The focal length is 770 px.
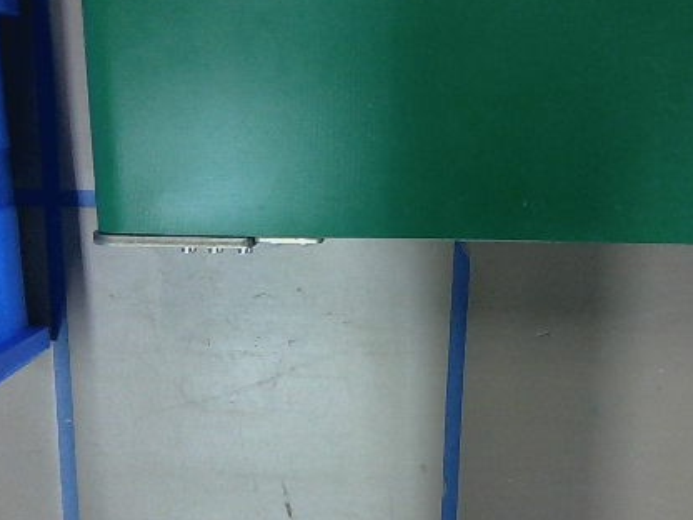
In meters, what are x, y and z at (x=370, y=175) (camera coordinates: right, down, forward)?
(0.012, -0.041, 0.377)

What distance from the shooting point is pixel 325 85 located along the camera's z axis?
37.2 cm

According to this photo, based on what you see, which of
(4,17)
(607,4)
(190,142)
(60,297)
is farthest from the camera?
(60,297)

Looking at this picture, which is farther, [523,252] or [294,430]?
[294,430]

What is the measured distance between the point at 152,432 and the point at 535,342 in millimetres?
242

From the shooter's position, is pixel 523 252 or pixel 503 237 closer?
pixel 503 237

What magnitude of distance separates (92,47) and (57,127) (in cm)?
9.3

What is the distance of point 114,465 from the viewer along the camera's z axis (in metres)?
0.49

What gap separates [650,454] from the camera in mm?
464

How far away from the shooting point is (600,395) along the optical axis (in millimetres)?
459

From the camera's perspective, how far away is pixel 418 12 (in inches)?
14.26

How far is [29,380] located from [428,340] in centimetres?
24.4

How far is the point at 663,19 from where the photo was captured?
35.2cm

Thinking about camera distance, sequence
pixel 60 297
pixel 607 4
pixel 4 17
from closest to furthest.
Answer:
1. pixel 607 4
2. pixel 4 17
3. pixel 60 297

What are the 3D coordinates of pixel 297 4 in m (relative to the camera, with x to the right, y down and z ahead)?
(-0.023, -0.119, 0.367)

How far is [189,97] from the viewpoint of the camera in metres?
0.38

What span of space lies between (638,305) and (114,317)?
12.34 inches

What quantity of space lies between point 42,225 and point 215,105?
155mm

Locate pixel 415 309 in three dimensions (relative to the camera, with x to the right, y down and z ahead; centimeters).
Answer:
(4.1, 2.9, 45.9)

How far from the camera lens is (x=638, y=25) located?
0.35m

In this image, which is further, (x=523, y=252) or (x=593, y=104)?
(x=523, y=252)

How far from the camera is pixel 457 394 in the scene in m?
0.47
